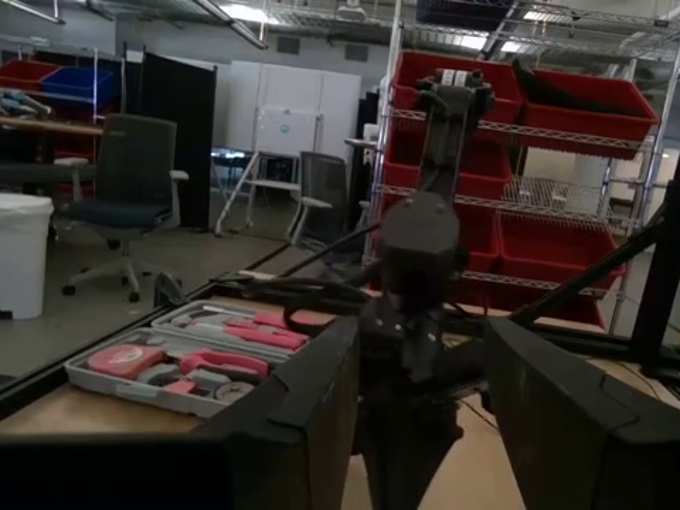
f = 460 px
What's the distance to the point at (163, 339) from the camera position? About 0.58 meters.
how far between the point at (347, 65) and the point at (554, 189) About 3.32 meters.
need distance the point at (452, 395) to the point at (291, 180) About 4.52 meters.
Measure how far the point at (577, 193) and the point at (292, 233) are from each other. About 1.96 meters.
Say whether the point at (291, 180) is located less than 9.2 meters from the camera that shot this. Yes.
